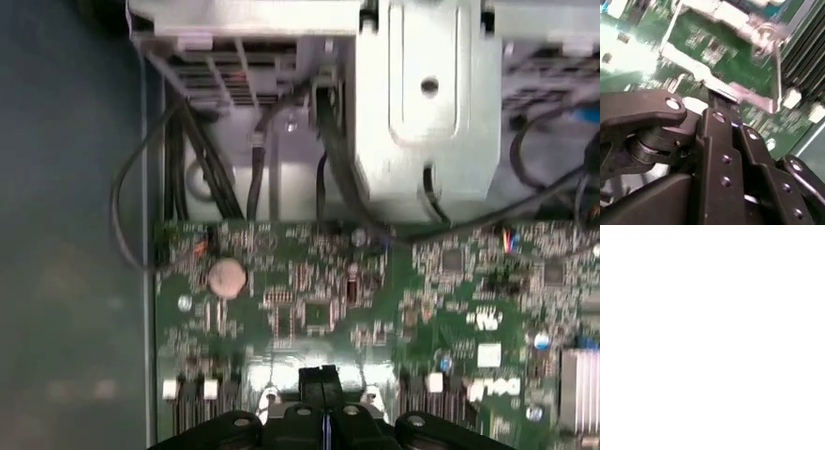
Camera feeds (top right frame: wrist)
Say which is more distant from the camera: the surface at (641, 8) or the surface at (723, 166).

surface at (641, 8)

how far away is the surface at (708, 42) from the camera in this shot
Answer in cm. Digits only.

19.1

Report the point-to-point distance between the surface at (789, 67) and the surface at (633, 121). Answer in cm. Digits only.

13.0

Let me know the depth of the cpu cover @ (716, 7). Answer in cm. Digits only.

17.8

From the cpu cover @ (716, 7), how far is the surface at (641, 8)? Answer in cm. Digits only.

4.3

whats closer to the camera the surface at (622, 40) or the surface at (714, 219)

surface at (714, 219)

